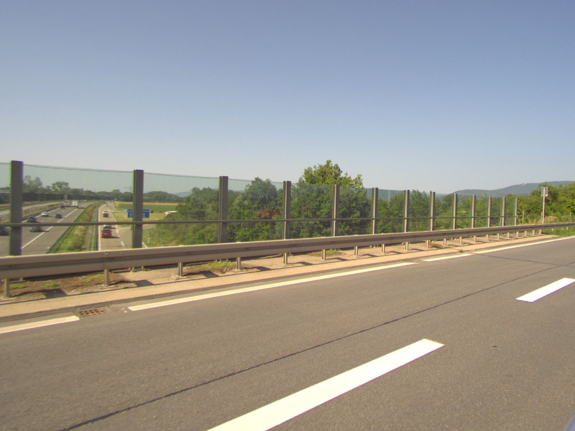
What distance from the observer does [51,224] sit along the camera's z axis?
6.83 meters

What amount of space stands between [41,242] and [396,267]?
7.63m

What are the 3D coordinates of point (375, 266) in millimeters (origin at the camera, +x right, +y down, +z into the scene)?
(2267, 1253, 9523)

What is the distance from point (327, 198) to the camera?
3511 cm

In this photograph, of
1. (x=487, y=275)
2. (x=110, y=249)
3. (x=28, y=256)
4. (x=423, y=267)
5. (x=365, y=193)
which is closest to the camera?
(x=28, y=256)

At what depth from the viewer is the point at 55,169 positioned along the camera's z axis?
277 inches

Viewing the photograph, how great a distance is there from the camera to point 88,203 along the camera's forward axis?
7423 millimetres

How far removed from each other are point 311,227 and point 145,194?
28749 mm

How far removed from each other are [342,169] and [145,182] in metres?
31.6

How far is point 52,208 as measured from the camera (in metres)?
7.04

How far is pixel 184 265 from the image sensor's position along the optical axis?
748 centimetres

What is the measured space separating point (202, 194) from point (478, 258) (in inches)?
330

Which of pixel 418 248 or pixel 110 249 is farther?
pixel 418 248

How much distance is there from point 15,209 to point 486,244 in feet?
49.6

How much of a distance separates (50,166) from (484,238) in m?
16.9

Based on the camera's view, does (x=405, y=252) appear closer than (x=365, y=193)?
Yes

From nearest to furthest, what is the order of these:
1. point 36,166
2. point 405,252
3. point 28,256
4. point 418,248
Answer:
point 28,256
point 36,166
point 405,252
point 418,248

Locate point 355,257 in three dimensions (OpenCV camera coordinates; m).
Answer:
(1.92, 1.15, 10.42)

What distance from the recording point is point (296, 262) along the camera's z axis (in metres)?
9.42

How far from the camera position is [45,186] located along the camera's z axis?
6.95 m

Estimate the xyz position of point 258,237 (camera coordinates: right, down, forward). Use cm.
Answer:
(-77, 57, 993)

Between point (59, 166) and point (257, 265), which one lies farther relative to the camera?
point (257, 265)

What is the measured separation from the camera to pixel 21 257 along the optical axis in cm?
556
